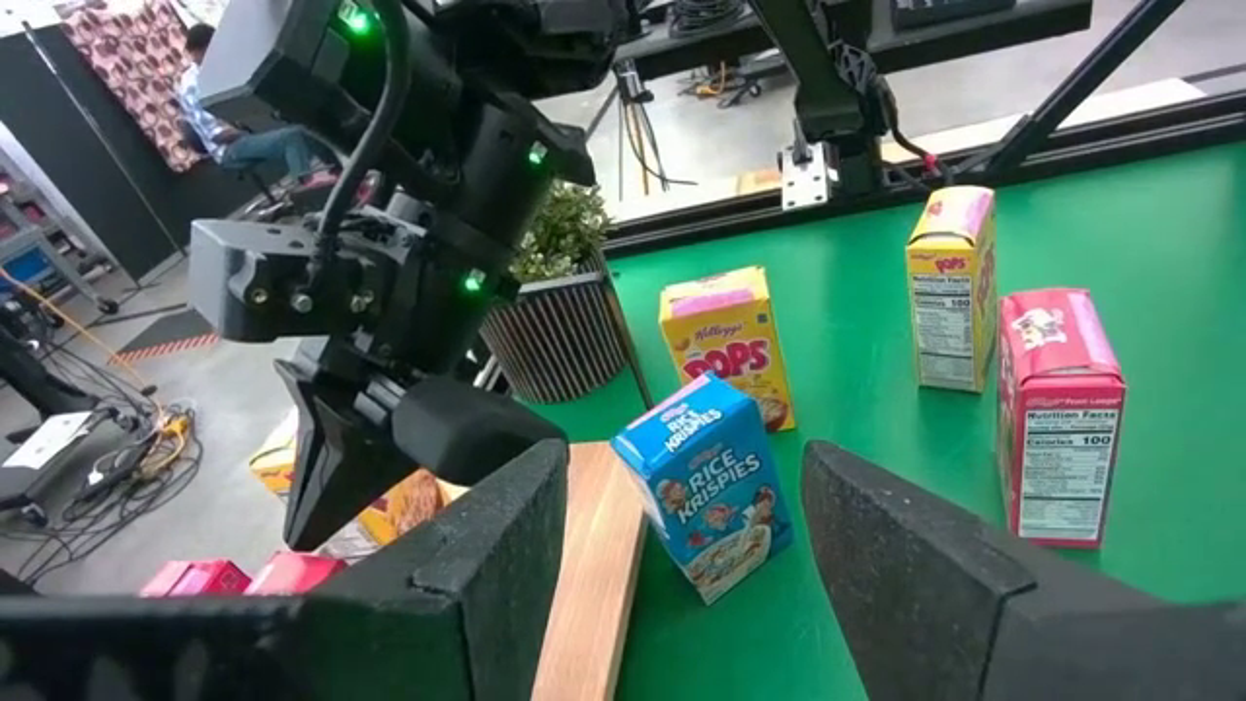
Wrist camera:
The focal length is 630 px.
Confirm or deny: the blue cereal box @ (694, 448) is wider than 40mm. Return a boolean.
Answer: true
